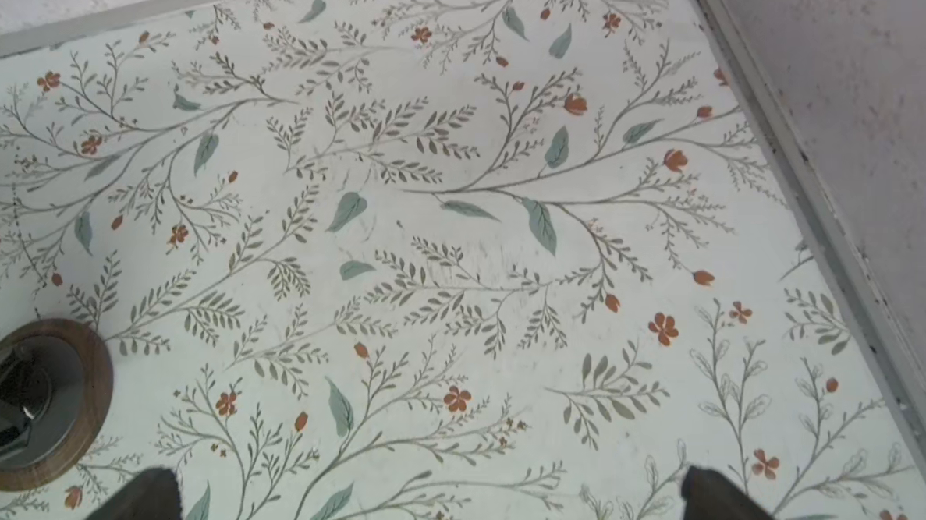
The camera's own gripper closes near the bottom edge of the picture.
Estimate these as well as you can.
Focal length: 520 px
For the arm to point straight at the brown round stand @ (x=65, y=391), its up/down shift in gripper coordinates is 5.9 inches down.
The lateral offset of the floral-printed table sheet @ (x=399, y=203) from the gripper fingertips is 0.7 inches to the left.
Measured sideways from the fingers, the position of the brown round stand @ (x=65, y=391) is 8.5 inches to the left.
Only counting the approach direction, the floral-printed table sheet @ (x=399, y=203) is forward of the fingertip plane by 9.9 inches.
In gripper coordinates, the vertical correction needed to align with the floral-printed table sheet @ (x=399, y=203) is 2.8 inches down.
